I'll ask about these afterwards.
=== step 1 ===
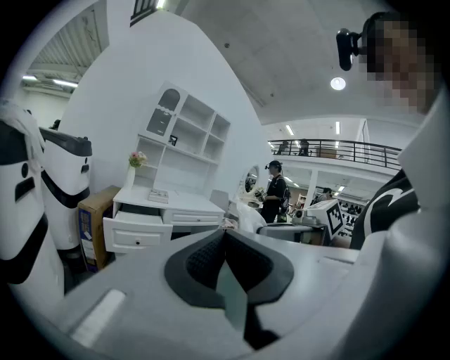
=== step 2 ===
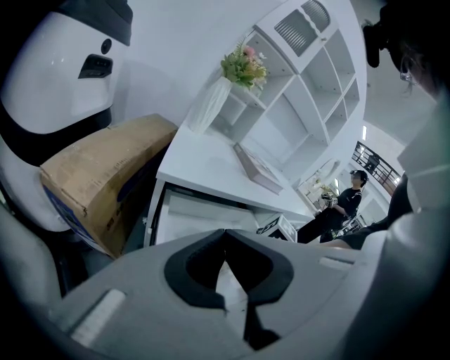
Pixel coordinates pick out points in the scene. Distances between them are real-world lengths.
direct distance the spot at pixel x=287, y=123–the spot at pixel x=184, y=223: 1.02 m
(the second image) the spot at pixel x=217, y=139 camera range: 0.45 m
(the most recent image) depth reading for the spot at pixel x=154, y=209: 0.21 m
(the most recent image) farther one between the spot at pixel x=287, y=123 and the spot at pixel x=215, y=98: The spot at pixel x=287, y=123
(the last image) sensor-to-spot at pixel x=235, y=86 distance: 0.30 m
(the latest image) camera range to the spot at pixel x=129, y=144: 0.24 m
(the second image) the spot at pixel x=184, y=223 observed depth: 0.31 m
